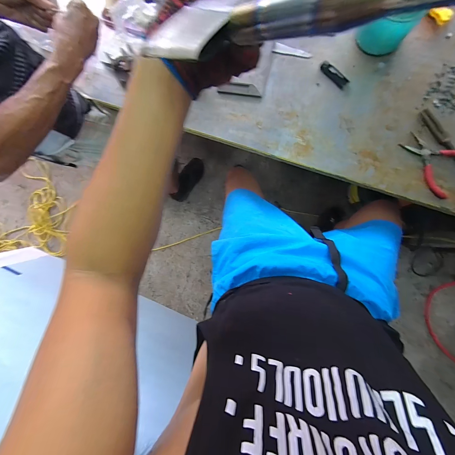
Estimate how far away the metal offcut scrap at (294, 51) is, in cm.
57.9
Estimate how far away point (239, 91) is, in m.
0.581
